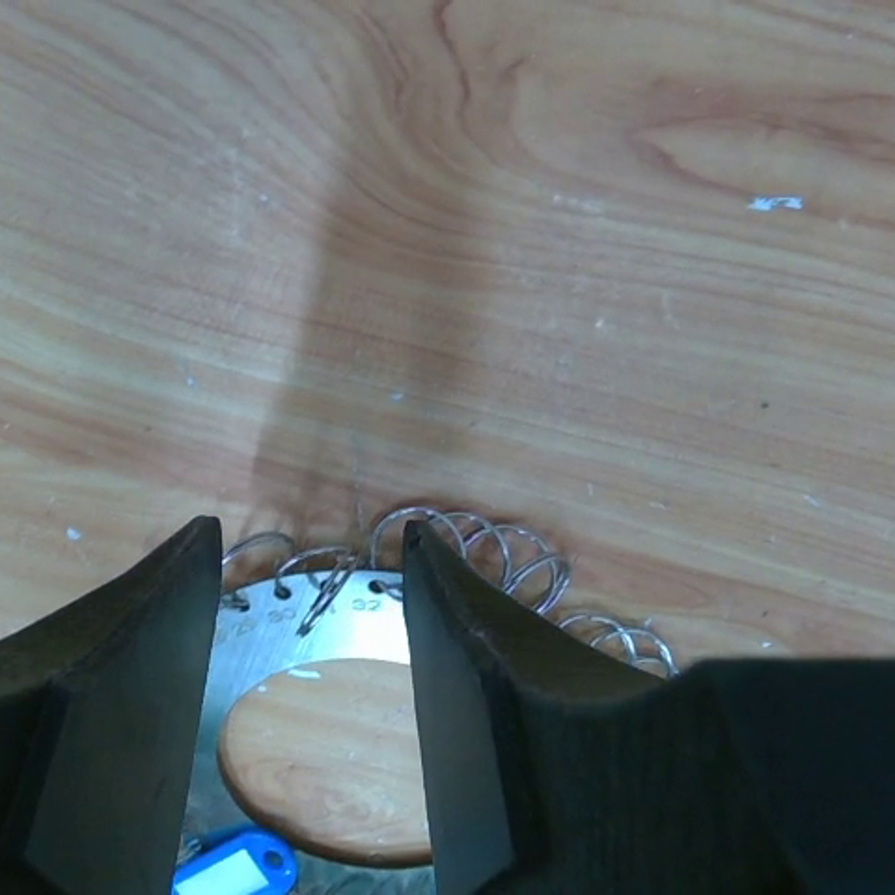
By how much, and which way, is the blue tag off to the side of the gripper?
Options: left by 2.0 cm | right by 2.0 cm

left by 2.0 cm

